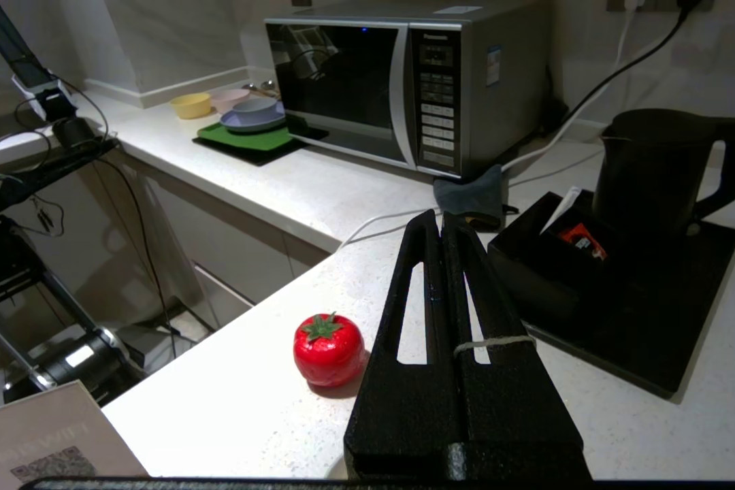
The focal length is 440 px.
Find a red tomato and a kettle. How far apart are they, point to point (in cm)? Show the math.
Red tomato: at (327, 349), depth ≈ 44.8 cm
Kettle: at (658, 177), depth ≈ 54.3 cm
Difference across the image ≈ 43.7 cm
Depth difference = 54.3 − 44.8 = 9.5 cm
Straight-line distance = √(difference across the image² + depth difference²) = √(43.7² + 9.5²) = 44.7 cm
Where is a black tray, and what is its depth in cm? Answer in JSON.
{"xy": [673, 340], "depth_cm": 49.1}
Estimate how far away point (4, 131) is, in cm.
133.8
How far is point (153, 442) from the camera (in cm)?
43.5
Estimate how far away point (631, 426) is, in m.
0.423
